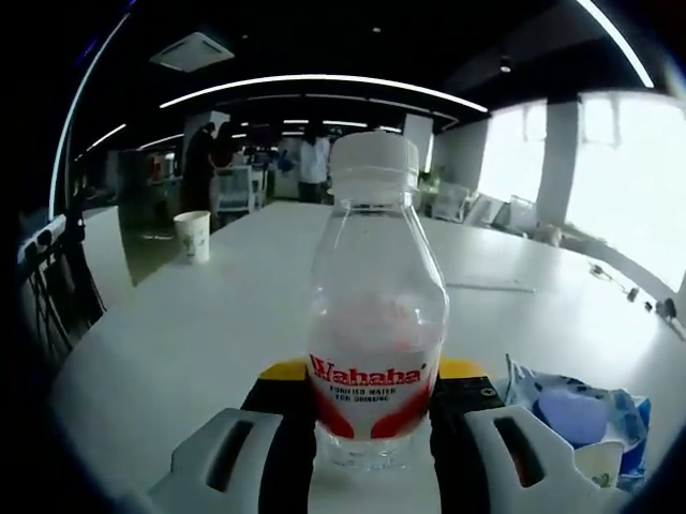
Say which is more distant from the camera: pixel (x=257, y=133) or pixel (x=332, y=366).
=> It would be pixel (x=257, y=133).
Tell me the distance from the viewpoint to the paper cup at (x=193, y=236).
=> It's roughly 30.3 centimetres from the lens.
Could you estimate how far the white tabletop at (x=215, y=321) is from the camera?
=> Roughly 21.5 centimetres from the viewpoint.
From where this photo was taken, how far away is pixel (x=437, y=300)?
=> Looks like 7.5 centimetres.
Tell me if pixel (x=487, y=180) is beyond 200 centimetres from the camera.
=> yep
